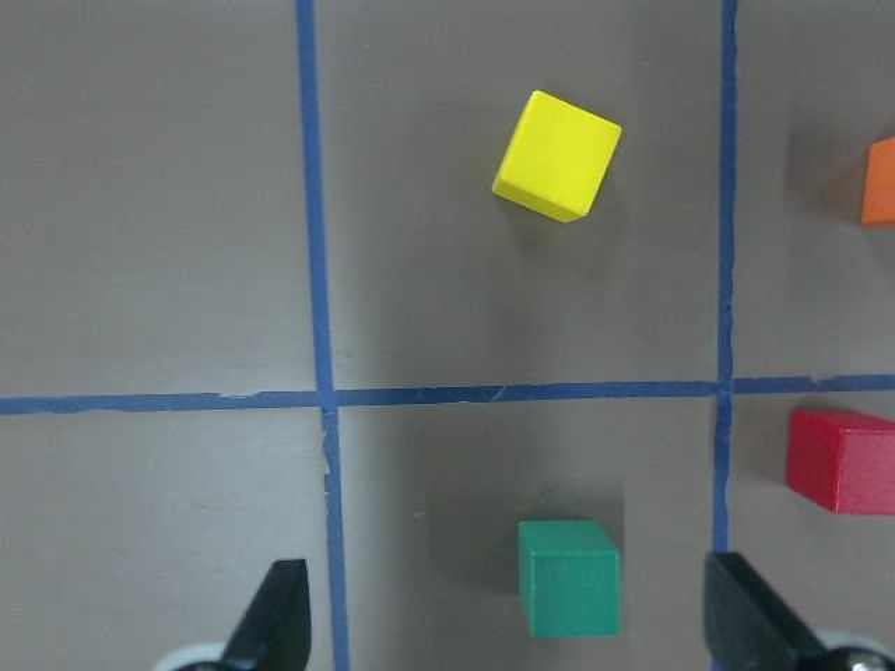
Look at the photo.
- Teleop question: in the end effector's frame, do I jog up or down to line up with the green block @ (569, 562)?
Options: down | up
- down
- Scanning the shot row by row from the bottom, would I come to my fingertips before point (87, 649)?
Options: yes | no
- no
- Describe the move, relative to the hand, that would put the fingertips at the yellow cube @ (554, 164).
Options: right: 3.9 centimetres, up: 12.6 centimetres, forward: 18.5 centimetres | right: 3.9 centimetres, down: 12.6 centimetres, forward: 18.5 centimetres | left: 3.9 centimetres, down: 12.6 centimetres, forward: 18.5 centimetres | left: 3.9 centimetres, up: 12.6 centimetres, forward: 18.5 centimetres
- right: 3.9 centimetres, up: 12.6 centimetres, forward: 18.5 centimetres
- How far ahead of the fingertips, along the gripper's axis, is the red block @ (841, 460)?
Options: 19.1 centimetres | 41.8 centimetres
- 19.1 centimetres
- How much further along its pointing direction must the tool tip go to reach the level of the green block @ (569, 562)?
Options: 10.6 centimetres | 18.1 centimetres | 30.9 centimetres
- 18.1 centimetres
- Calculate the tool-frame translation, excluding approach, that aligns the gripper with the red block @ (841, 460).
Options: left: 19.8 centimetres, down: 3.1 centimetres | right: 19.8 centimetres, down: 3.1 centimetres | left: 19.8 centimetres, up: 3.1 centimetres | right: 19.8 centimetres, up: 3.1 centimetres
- right: 19.8 centimetres, down: 3.1 centimetres
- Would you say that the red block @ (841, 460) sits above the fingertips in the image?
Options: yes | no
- yes
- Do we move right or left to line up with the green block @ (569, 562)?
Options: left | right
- right
